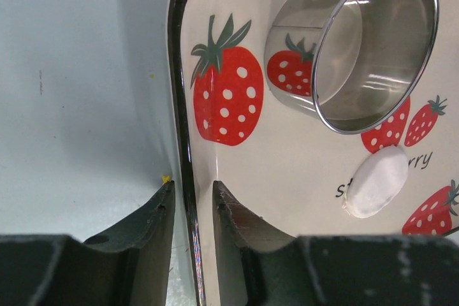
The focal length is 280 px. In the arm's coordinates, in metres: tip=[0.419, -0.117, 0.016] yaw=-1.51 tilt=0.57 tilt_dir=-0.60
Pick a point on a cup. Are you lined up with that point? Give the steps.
Cup: pixel (349, 48)
Going straight down, the gripper lands at: (188, 184)
Gap right in the picture: about 0.092 m
Gap up in the picture: about 0.070 m
Picture right, in the arm's axes = (cos(yaw), sin(yaw)) = (cos(-1.51), sin(-1.51)) = (0.061, -0.998)
Picture up, in the arm's axes = (-sin(yaw), cos(yaw)) = (0.998, 0.061)
Move = gap right * picture right + gap up * picture up = 0.092 * (0.061, -0.998) + 0.070 * (0.998, 0.061) = (0.075, -0.088) m
Goal = tip + move = (0.419, -0.117) + (0.075, -0.088) = (0.494, -0.205) m
Length of the move = sqrt(0.075^2 + (-0.088)^2) = 0.116 m
Lined up (within 0.02 m)? 0.116 >= 0.02, so no
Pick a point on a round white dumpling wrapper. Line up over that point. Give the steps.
Round white dumpling wrapper: pixel (380, 175)
Going straight down, the gripper lands at: (188, 184)
Gap right in the picture: about 0.157 m
Gap up in the picture: about -0.025 m, ignoring height (the point only appears above the landing spot because of the viewpoint)
Picture right, in the arm's axes = (cos(yaw), sin(yaw)) = (cos(-1.51), sin(-1.51)) = (0.061, -0.998)
Picture up, in the arm's axes = (-sin(yaw), cos(yaw)) = (0.998, 0.061)
Move = gap right * picture right + gap up * picture up = 0.157 * (0.061, -0.998) + (-0.025) * (0.998, 0.061) = (-0.015, -0.158) m
Goal = tip + move = (0.419, -0.117) + (-0.015, -0.158) = (0.404, -0.275) m
Length of the move = sqrt((-0.015)^2 + (-0.158)^2) = 0.159 m
Lined up already (within 0.02 m)? 0.159 >= 0.02, so no
